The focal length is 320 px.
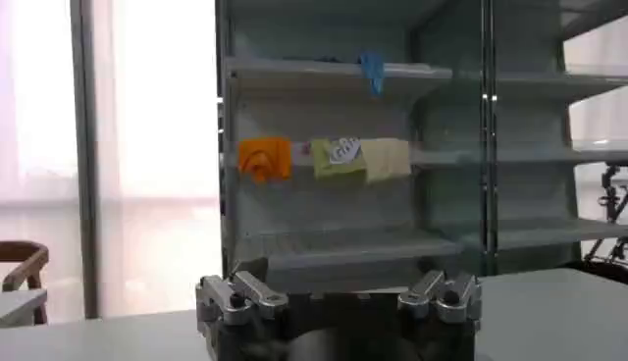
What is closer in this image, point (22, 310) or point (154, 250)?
point (22, 310)

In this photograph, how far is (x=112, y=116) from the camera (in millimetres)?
1621

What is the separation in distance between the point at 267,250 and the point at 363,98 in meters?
0.894

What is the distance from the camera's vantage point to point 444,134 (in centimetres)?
144.2

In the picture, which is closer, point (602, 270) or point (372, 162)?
point (372, 162)

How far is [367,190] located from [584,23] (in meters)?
1.201

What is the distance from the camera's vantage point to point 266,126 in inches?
61.08

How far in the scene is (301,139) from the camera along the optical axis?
1587mm

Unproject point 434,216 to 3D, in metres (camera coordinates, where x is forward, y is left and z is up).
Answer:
(1.551, -0.585, -0.168)

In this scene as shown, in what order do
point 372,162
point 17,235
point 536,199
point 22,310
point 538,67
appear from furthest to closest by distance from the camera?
point 536,199 > point 17,235 > point 538,67 > point 372,162 > point 22,310

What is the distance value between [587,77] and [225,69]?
162.4 centimetres

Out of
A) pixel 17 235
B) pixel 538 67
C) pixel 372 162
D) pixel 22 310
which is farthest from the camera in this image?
pixel 17 235

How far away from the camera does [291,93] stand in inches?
59.62

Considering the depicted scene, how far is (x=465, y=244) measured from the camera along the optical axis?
130.6 cm

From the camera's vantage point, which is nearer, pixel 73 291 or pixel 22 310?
pixel 22 310

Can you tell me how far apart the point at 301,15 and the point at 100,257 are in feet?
5.129

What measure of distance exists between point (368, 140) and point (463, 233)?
1.842ft

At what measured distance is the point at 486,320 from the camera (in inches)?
20.68

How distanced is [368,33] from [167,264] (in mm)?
1581

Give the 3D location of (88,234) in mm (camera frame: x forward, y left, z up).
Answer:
(1592, 1109, -266)

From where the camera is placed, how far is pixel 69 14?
5.168ft

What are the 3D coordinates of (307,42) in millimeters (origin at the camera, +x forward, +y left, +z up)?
(1599, 24, 688)

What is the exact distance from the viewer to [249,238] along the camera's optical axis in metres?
1.454
